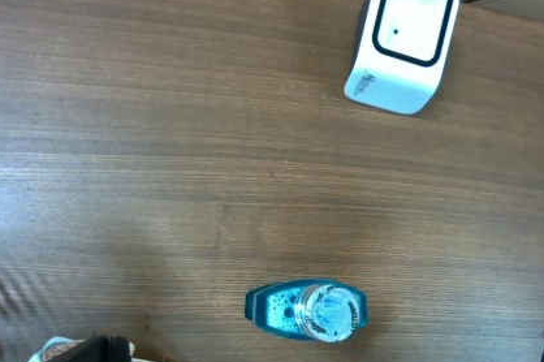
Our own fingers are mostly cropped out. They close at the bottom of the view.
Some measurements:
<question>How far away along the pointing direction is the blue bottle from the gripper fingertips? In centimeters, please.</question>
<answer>10.8 cm forward.</answer>
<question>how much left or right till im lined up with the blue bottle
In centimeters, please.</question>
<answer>It's 0.8 cm to the left.</answer>
